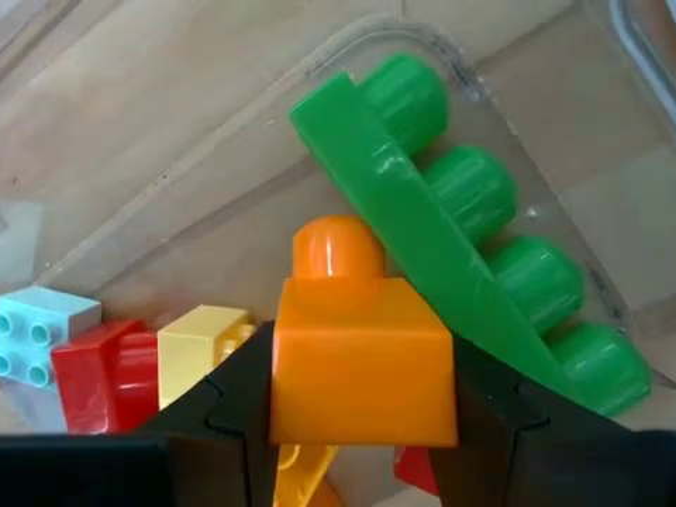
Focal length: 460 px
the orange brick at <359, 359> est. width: 3 cm.
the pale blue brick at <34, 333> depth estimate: 17 cm.
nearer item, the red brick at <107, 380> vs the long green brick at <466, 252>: The long green brick.
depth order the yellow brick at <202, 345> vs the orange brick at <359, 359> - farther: The yellow brick.
